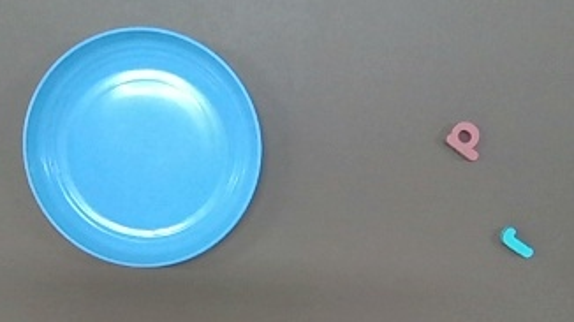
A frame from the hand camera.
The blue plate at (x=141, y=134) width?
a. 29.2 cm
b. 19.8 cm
b

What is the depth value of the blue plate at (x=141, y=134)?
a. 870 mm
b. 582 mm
b

